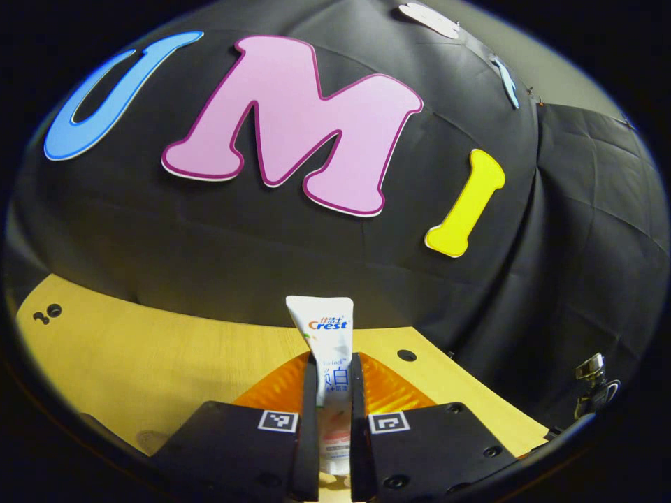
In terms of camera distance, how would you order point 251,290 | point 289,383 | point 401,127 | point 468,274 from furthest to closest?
point 468,274
point 251,290
point 401,127
point 289,383

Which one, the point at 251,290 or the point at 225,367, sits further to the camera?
the point at 251,290

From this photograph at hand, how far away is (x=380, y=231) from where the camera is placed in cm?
41.4

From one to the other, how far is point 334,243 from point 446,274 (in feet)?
1.07

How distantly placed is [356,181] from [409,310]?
0.40m

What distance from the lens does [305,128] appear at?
28.4 cm

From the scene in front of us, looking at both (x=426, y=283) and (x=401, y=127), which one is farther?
(x=426, y=283)

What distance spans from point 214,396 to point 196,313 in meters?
0.21

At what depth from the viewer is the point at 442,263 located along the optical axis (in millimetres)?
504

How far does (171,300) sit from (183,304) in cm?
2.8

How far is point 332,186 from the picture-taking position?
13.61 inches

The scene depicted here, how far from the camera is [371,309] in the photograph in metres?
0.51

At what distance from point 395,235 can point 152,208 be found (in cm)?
44.5

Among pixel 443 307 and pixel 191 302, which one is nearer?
pixel 191 302

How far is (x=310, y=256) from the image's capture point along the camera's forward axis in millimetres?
398

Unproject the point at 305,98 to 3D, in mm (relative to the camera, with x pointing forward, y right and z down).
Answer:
(256, -44, -259)

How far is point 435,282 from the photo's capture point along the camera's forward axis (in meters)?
0.53

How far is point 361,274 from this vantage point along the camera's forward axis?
1.462ft

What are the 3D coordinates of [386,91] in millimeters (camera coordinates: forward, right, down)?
(282, 85, -311)

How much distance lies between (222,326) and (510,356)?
0.95 metres

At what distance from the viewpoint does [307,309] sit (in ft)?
0.42

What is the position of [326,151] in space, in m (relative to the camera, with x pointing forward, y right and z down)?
(0.317, -0.014, -0.176)

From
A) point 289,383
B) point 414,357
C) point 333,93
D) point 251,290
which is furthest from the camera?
point 414,357
